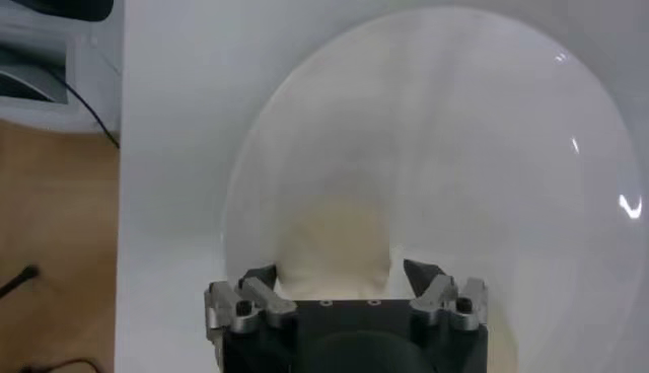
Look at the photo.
The distance from the spot at pixel <3, 257> to the plate at <487, 152> is 1.218 meters.
Of the spot at pixel <3, 257> and the baozi at <335, 248>, the lower depth value goes to the baozi at <335, 248>.
The depth at the plate at <487, 152> is 0.247 meters.
From where the picture was taken, the spot at pixel <558, 92> is about 0.237 meters away.
In this image, the depth of the spot at pixel <463, 202> is roughly 0.249 meters.
The camera's distance to the spot at pixel <522, 66> comes out to 0.232 meters.
The spot at pixel <195, 176> lies at roughly 0.227 meters from the camera.
A string stretched from the spot at pixel <347, 311> to the baozi at <335, 248> would measure 0.101 meters.
